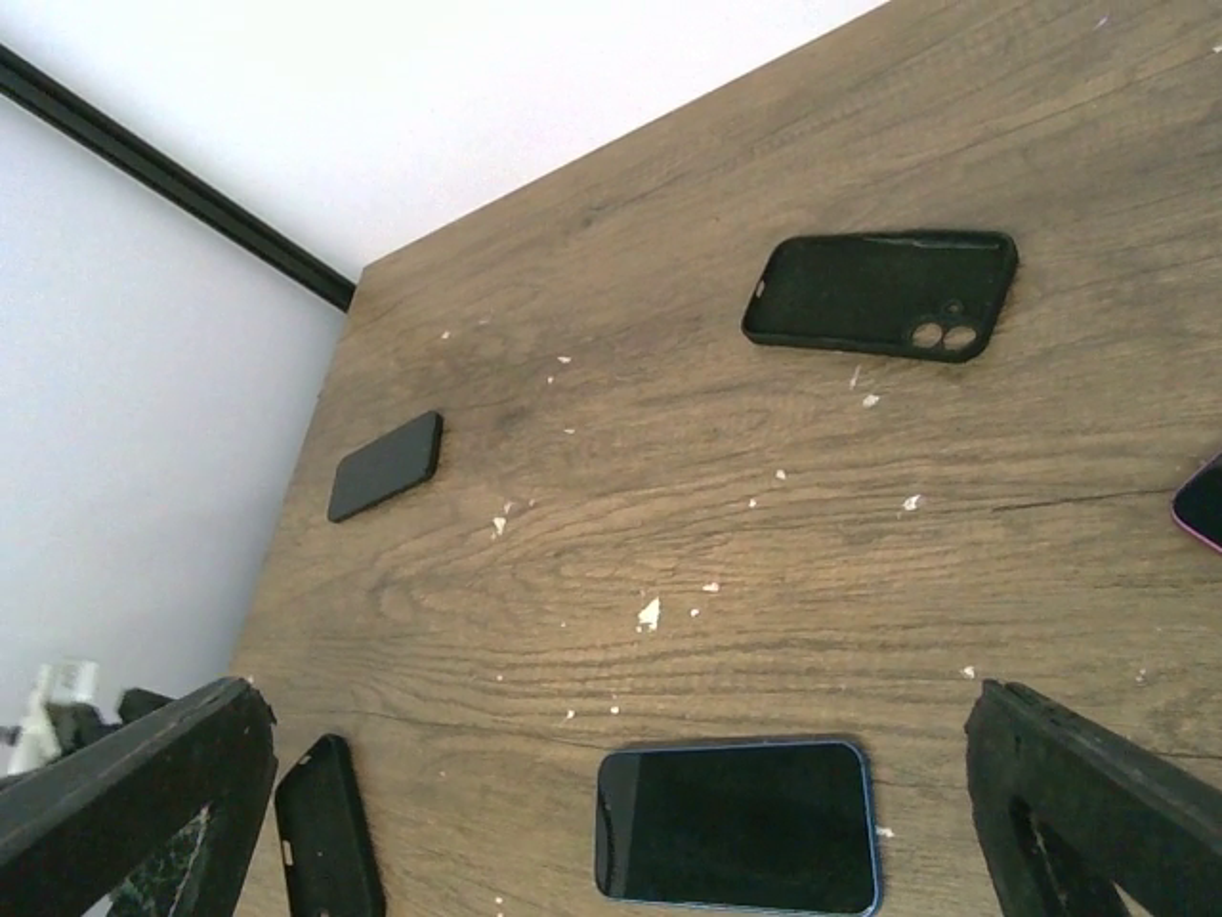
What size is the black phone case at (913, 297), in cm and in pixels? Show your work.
Real size ≈ 15.1 cm
Endpoints: (753, 297), (1005, 297)
Size in pixels = 1005 − 753 = 252 px
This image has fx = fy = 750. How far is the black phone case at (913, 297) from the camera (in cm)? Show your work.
Depth = focal length × real size / size in pixels = 750 × 15.1 / 252 = 44.9 cm
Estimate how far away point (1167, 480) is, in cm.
30.7
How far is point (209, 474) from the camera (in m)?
0.796
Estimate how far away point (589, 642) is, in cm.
46.0
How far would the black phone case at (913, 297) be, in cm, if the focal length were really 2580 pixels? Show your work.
Depth = focal length × real size / size in pixels = 2580 × 15.1 / 252 = 154.6 cm
